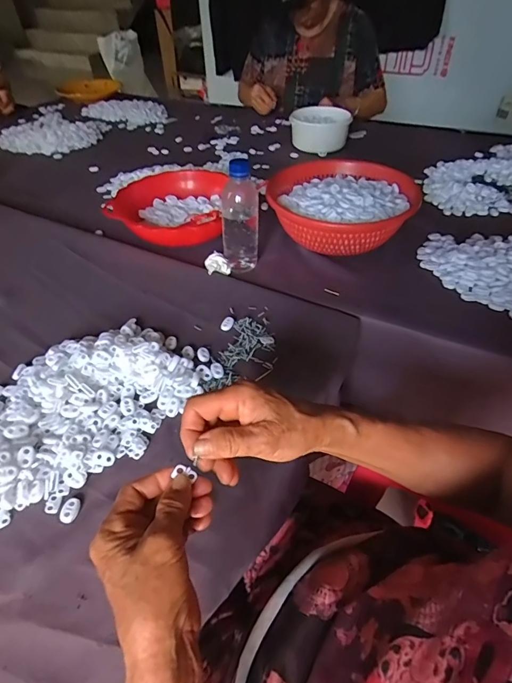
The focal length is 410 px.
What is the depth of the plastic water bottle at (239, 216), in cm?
65.7
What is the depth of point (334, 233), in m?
0.69
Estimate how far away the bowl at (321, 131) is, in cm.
108.8
